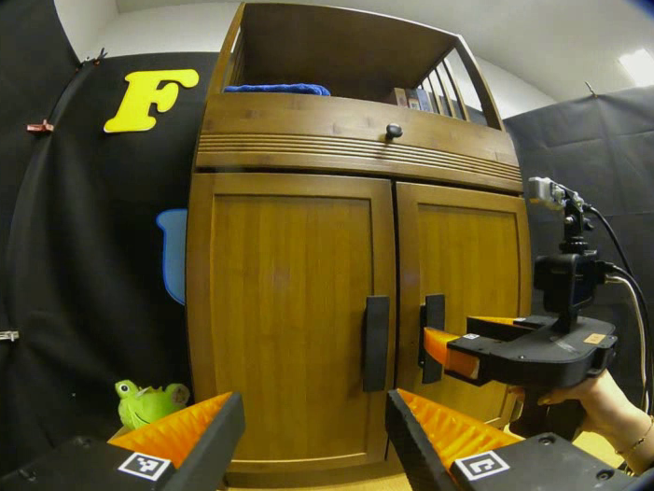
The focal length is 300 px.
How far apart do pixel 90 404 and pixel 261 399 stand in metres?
0.727

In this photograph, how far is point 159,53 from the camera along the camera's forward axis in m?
0.784

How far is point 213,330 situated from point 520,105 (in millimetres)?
2692

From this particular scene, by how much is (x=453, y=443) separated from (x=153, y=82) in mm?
1193

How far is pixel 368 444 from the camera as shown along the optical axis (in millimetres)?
379

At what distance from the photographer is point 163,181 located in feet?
2.437

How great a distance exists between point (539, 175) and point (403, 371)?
1283mm

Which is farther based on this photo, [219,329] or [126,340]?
[126,340]

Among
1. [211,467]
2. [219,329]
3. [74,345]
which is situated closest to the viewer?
[211,467]

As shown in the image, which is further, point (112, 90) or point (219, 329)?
point (112, 90)

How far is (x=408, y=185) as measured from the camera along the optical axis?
0.427 m

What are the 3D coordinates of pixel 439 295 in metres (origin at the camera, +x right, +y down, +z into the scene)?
(0.155, 0.076, 0.382)

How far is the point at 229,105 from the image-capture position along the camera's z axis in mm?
393

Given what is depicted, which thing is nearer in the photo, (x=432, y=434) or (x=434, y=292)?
(x=432, y=434)

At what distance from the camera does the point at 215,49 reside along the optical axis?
909 millimetres

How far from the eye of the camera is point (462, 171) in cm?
45.3

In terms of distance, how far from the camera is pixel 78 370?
0.570 meters

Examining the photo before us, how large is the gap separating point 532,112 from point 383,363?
1572mm

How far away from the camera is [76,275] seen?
2.022 feet

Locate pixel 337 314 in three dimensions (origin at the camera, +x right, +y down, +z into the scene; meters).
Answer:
(0.014, 0.103, 0.386)

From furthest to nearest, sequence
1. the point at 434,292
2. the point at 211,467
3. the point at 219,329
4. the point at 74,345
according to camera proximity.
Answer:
the point at 74,345
the point at 434,292
the point at 219,329
the point at 211,467

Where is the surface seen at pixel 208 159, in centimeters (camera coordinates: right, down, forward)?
(-16.0, -13.6, 37.0)

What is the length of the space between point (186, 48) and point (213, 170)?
3.480ft
